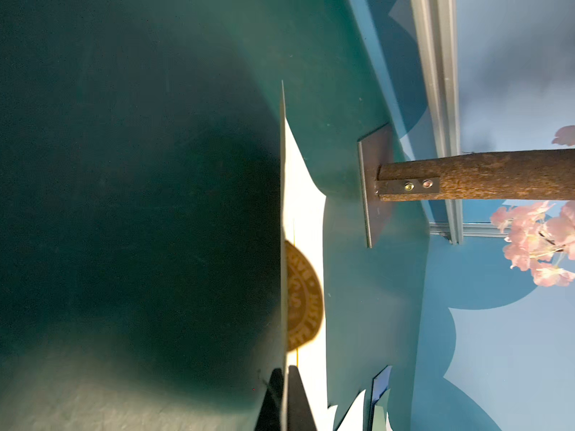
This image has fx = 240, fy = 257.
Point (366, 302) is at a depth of 13.6in.
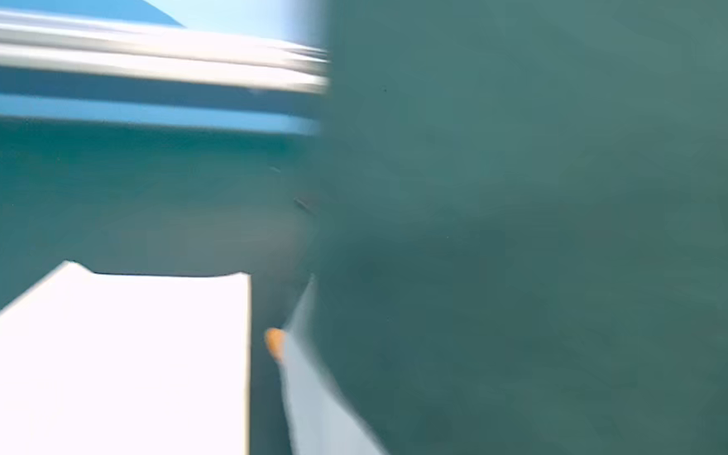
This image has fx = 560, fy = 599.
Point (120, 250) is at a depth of 17.7in.
